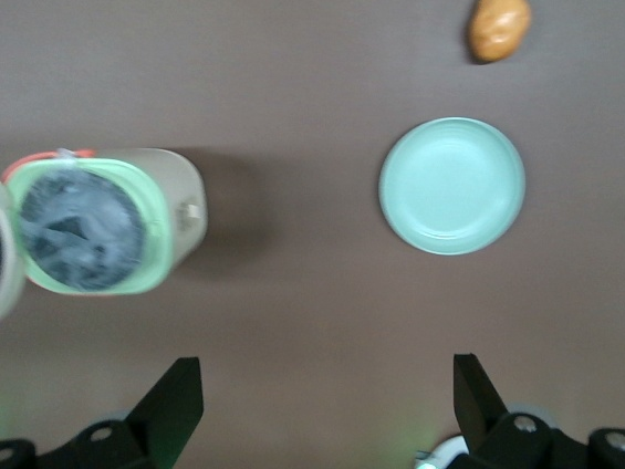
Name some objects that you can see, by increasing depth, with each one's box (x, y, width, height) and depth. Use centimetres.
small trash can: [0, 149, 207, 166]; 45.9 cm
white round object: [0, 185, 25, 134]; 46.0 cm
white round object: [96, 148, 111, 119]; 54.3 cm
turquoise plate: [379, 117, 146, 139]; 61.4 cm

